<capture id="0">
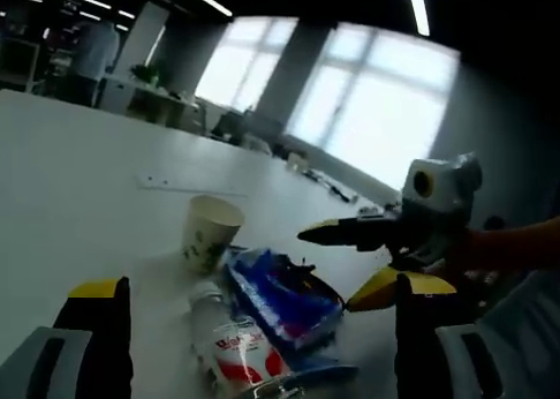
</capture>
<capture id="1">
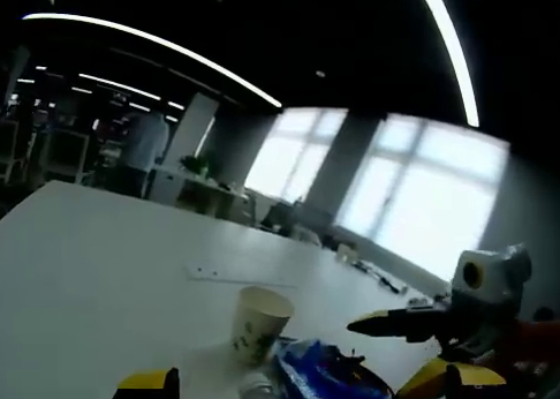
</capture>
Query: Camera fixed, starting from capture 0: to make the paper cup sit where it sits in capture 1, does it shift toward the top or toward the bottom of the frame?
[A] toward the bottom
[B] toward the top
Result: A
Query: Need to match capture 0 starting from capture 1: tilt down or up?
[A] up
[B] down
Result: B
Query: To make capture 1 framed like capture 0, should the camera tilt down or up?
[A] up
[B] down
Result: B
